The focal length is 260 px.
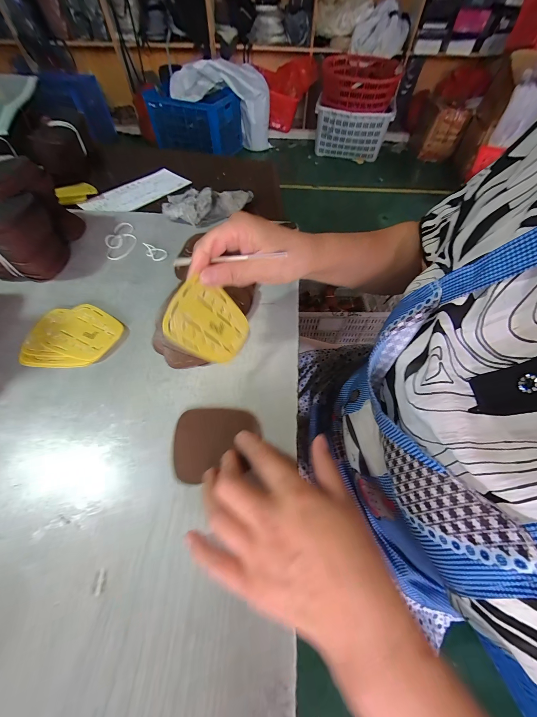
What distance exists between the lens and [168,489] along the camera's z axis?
0.771 feet

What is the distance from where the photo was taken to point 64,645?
0.590 feet

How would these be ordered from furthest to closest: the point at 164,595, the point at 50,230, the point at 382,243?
the point at 50,230 > the point at 382,243 > the point at 164,595

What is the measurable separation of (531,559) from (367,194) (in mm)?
2446

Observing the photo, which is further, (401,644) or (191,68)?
(191,68)

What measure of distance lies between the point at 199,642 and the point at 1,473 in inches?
9.02

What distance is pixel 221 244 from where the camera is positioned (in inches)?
9.33

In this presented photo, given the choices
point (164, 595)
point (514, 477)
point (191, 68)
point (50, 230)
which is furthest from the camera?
point (191, 68)

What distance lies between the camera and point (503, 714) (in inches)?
10.54

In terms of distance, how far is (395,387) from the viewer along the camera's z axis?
0.787ft

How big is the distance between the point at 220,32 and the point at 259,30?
0.25m

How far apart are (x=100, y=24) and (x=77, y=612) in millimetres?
2670

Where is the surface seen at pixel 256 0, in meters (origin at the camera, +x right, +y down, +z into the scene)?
(-0.077, -2.281, 1.628)

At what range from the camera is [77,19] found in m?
1.53

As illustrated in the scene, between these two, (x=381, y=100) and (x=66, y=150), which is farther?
(x=381, y=100)

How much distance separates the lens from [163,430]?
0.26 m

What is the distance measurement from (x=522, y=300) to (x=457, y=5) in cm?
261.0

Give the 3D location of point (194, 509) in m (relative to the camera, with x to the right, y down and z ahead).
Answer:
(-0.065, 0.132, 0.224)

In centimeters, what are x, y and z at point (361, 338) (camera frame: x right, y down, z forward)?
(40.9, -8.6, 112.1)

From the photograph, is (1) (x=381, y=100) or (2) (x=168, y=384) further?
(1) (x=381, y=100)

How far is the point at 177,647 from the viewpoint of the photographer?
0.586 ft

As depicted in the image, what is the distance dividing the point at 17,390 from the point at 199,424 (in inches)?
8.07

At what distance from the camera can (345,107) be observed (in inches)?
72.41
